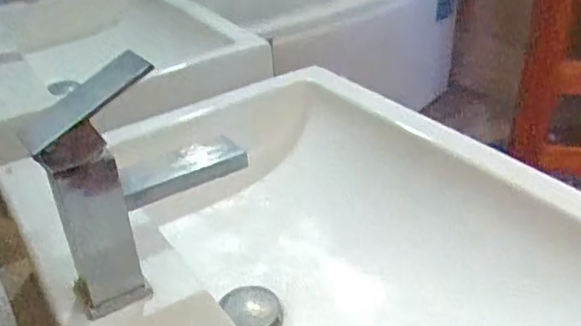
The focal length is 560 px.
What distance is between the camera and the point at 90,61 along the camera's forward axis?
5.220 ft

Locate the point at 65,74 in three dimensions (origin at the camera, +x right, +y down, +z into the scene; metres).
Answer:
(-0.642, -0.253, 1.611)

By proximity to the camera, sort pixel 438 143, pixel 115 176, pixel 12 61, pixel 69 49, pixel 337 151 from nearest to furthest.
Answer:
pixel 115 176, pixel 438 143, pixel 337 151, pixel 12 61, pixel 69 49

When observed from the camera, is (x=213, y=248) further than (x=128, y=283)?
Yes

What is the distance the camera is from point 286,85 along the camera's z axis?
2.603 feet

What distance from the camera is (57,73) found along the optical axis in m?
1.613

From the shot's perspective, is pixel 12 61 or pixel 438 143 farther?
pixel 12 61

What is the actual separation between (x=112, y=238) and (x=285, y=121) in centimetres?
38.7

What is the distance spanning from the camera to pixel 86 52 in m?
1.571

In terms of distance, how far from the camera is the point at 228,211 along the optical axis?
747 mm

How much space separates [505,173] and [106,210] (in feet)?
1.432

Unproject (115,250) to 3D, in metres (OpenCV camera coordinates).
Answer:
(-0.136, 0.068, 0.441)

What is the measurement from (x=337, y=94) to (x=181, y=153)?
0.806ft

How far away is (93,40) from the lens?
1.550 meters

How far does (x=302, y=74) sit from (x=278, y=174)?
0.484 ft

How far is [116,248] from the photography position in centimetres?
44.0

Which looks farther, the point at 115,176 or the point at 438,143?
the point at 438,143

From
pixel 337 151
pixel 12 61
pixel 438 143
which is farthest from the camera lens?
pixel 12 61

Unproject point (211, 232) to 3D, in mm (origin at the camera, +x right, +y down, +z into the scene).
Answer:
(-99, 86, 705)

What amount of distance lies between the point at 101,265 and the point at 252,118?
388mm

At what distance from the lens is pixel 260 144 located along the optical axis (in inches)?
32.43

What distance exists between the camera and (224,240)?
69.4cm

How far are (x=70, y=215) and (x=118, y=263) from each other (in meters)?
0.053
